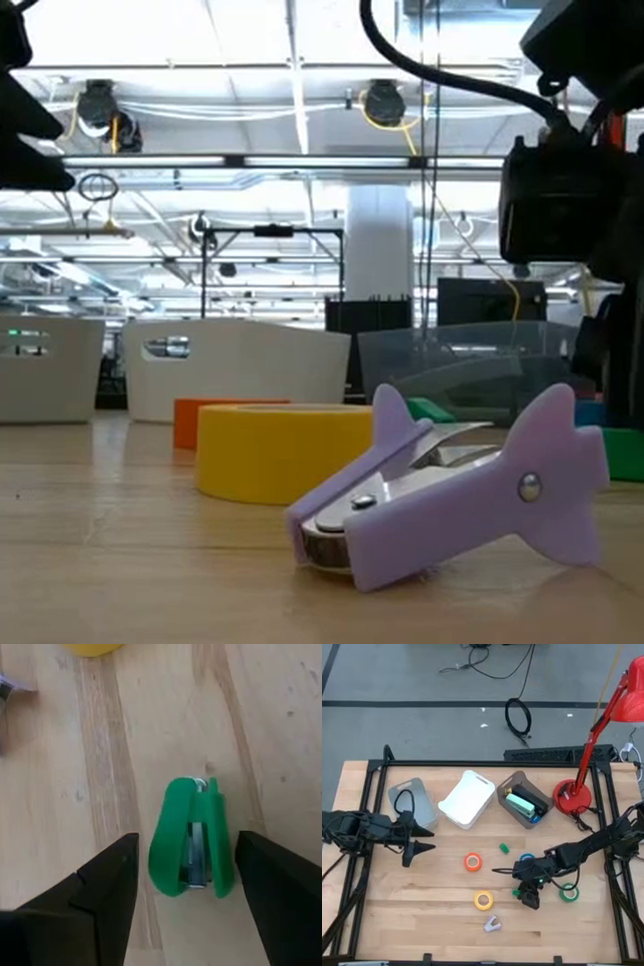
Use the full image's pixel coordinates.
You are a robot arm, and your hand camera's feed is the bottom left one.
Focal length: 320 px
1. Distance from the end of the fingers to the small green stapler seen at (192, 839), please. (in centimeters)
1.0 centimeters
